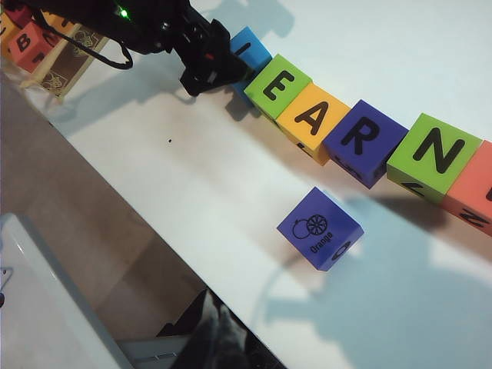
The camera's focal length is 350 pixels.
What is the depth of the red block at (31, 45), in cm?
53.5
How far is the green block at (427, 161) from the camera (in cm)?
29.9
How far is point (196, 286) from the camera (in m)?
1.324
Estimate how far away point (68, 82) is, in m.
0.542
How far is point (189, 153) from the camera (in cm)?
43.9
